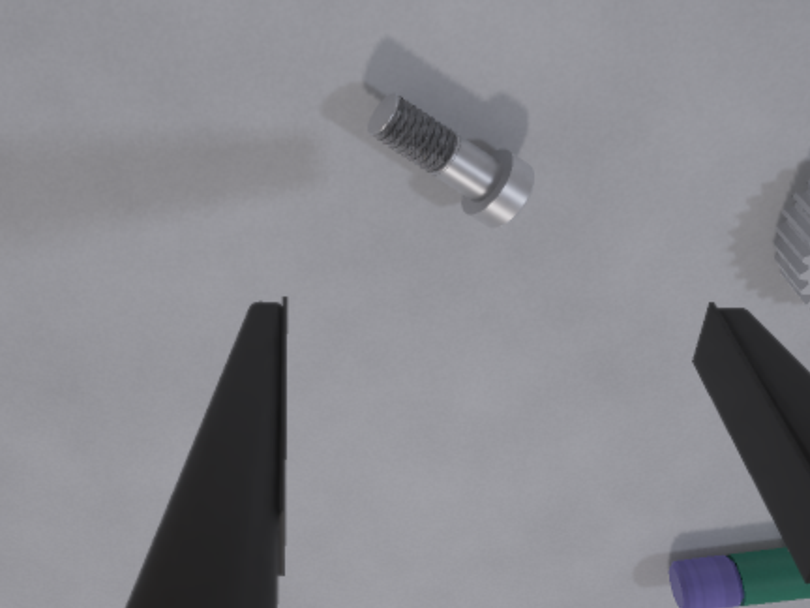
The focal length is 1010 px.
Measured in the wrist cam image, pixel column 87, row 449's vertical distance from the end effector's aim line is 7.0 centimetres down.
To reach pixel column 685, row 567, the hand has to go right.
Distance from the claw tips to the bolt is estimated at 4.2 centimetres.
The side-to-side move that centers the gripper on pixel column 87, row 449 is 6.5 centimetres to the left.
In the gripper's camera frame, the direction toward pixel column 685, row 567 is down.
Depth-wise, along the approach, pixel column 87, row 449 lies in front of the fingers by 4.9 centimetres.
